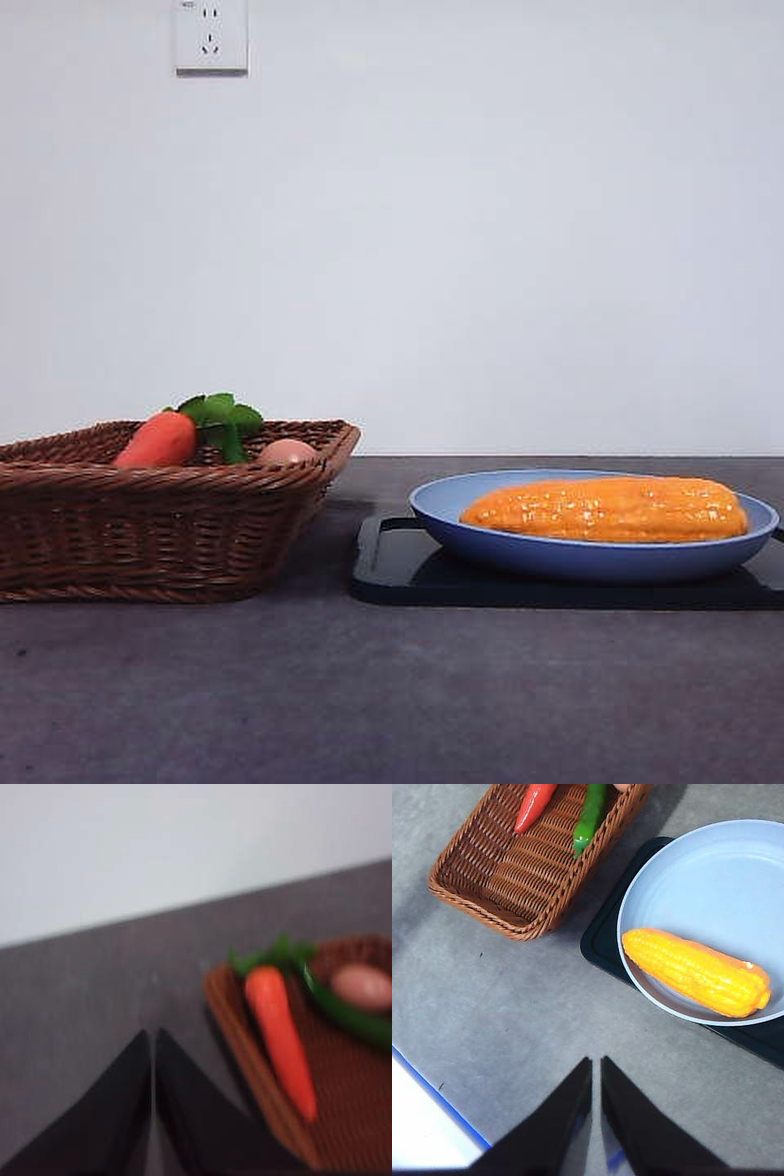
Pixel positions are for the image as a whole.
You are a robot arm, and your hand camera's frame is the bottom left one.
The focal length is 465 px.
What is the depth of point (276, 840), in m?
0.771
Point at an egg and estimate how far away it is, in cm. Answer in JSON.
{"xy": [363, 987], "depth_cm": 42.9}
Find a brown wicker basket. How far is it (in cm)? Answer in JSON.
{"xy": [372, 1116], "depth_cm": 34.8}
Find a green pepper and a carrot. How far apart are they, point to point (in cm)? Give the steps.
Green pepper: pixel (382, 1027), depth ~ 38.9 cm
Carrot: pixel (281, 1038), depth ~ 38.5 cm
Difference across the image ~ 8.5 cm
Depth difference = 38.9 - 38.5 = 0.4 cm
Distance = sqrt(difference across the image**2 + depth difference**2) = sqrt(8.5**2 + 0.4**2) = 8.5 cm
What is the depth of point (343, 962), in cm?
47.6
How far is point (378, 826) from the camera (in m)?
0.791
